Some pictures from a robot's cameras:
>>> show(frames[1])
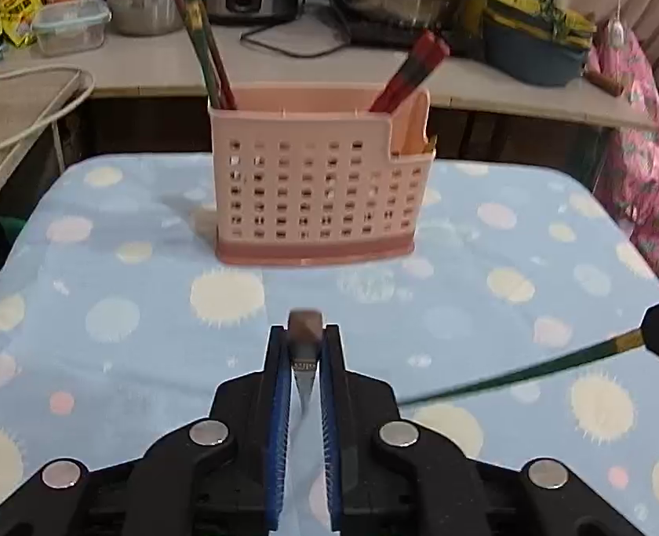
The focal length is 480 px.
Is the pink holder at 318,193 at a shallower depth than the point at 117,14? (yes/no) yes
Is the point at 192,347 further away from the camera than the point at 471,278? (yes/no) no
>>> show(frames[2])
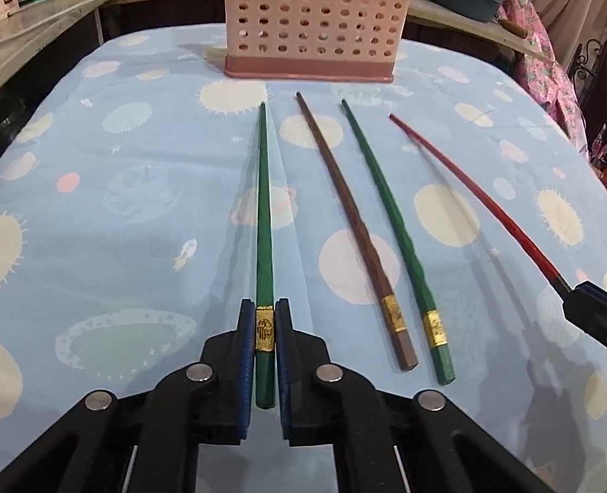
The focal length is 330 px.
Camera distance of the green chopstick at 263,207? 185 mm
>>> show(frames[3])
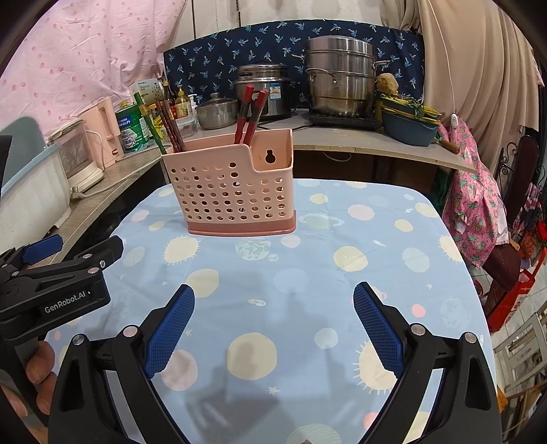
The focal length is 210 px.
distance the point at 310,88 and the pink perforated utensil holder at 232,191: 661 mm
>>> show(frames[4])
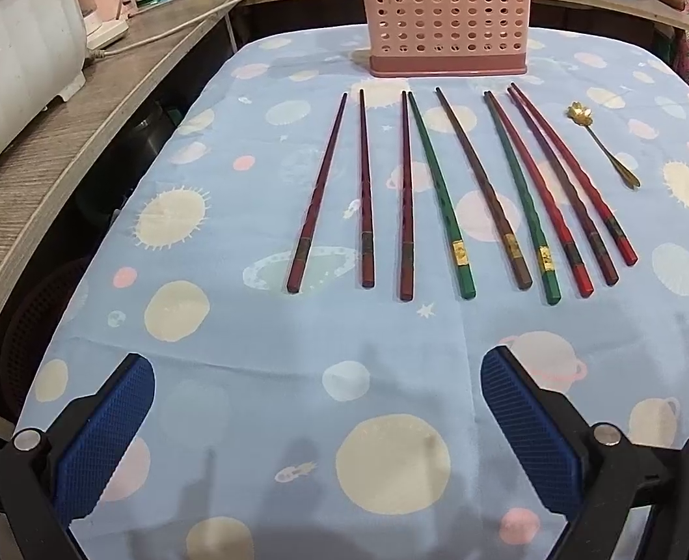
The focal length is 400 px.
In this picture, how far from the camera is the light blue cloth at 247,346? 226 mm
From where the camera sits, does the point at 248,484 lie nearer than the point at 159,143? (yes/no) yes
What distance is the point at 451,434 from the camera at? 185 mm
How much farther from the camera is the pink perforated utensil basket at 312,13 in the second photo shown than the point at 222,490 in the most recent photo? 73 mm
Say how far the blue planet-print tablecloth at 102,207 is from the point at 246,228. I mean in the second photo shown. 96 mm
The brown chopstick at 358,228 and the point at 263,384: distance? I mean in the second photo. 113 mm
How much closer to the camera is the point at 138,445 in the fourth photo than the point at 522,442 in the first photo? 124 mm
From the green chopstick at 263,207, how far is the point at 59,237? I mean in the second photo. 130 mm
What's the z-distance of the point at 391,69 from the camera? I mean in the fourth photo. 394 mm
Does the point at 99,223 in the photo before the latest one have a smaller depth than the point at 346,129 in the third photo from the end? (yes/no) no
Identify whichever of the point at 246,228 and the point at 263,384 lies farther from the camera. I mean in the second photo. the point at 246,228
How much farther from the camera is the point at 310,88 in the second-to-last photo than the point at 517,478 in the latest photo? 513 mm
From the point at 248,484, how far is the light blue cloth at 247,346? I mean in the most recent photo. 81 mm
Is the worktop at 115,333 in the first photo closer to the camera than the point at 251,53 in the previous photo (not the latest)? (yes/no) yes
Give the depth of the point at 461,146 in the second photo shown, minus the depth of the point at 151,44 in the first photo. -498 mm
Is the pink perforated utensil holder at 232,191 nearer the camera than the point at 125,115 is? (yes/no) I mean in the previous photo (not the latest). yes
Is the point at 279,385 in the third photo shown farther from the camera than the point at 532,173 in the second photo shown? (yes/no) no
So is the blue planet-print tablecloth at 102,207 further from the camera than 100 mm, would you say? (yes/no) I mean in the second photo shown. yes
